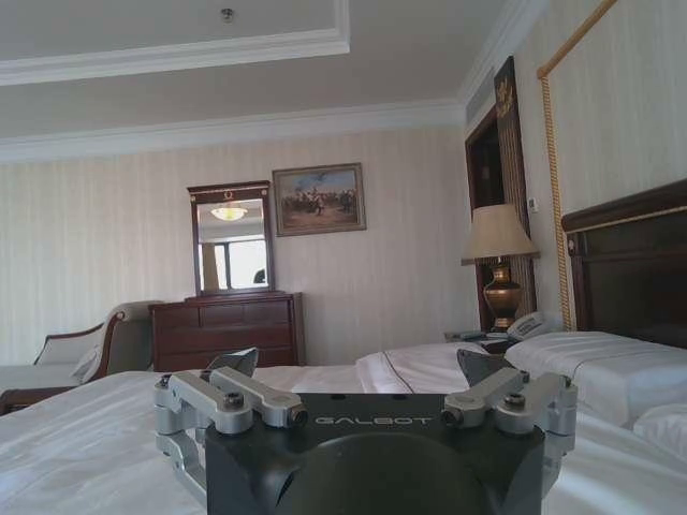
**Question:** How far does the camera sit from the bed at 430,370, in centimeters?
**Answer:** 115.9 centimeters, roughly.

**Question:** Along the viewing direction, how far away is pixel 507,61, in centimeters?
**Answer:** The depth is 250.6 centimeters.

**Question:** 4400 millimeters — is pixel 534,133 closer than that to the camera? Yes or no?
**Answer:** yes

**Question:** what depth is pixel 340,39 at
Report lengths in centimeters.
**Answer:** Roughly 268.6 centimeters.

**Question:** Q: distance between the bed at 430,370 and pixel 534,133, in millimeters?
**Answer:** Looks like 1689 millimeters.

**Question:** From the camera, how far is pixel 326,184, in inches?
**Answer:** It's roughly 142.5 inches from the lens.

